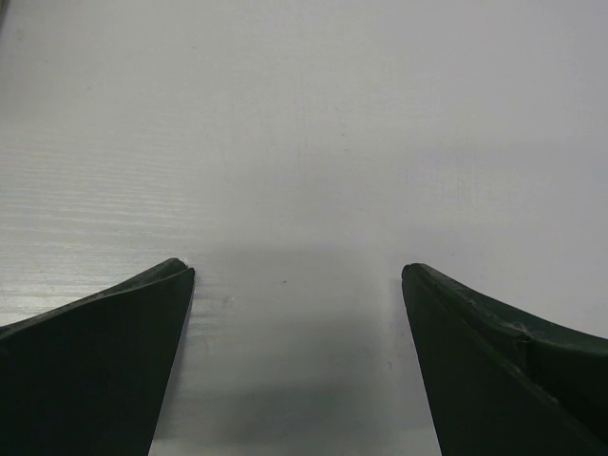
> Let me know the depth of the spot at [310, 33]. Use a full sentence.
The camera is separated from the spot at [310, 33] by 20.3 cm.
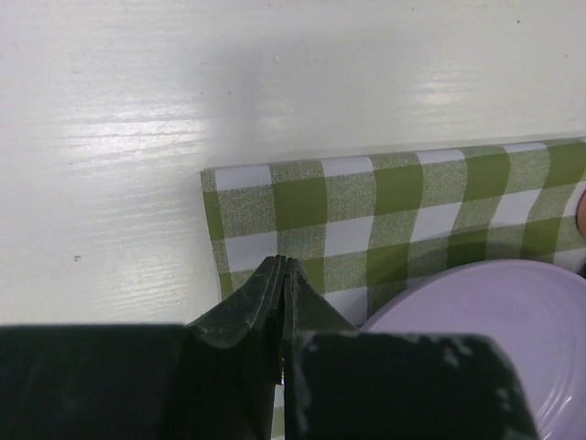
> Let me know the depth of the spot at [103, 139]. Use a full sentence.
The camera is separated from the spot at [103, 139] by 16.1 cm.
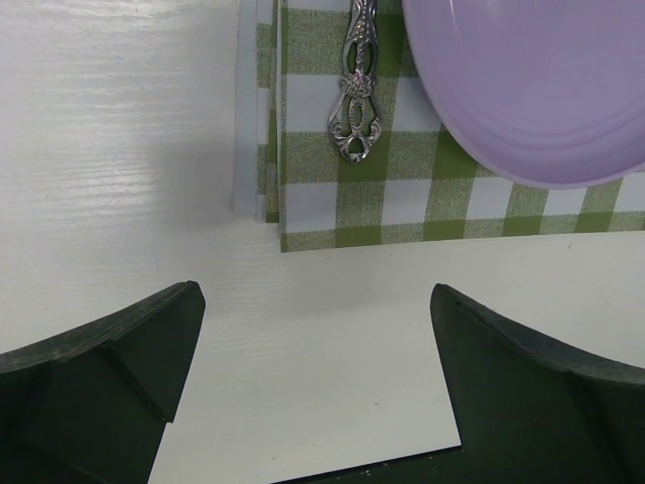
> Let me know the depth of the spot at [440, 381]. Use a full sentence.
The camera is separated from the spot at [440, 381] by 28.4 cm.
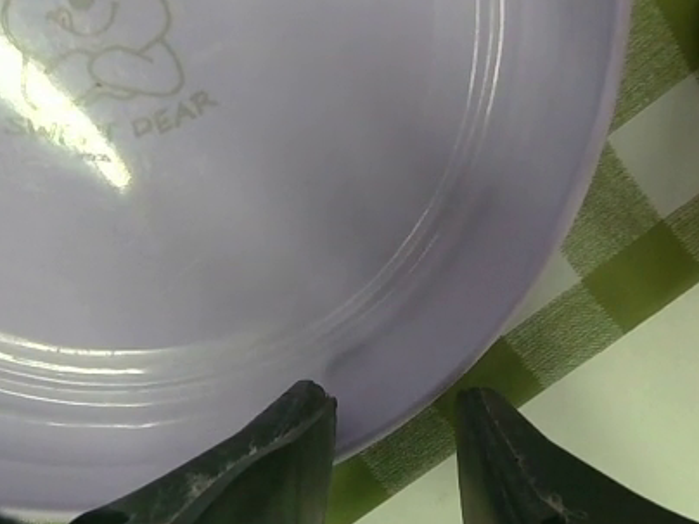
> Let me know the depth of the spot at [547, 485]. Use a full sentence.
The camera is separated from the spot at [547, 485] by 8.3 cm.
